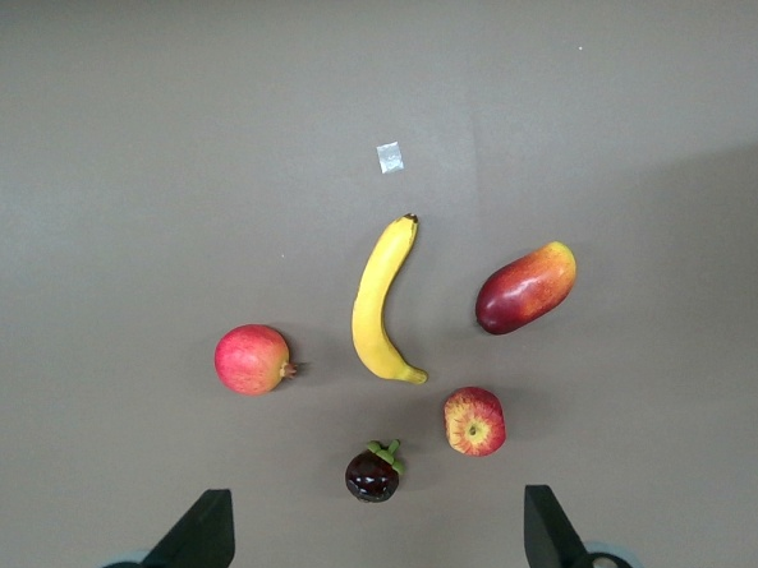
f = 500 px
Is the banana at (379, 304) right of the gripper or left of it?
Left
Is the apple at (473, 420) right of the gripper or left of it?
Right
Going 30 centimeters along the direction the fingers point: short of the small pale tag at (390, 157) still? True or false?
True
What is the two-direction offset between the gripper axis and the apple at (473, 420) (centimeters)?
Right by 7.3 centimeters, then down by 8.3 centimeters
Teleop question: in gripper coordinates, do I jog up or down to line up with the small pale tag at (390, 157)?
Up
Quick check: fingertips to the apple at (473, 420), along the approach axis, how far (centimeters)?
Around 35.1 centimeters
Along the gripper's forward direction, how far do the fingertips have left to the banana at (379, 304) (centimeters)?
Around 37.2 centimeters
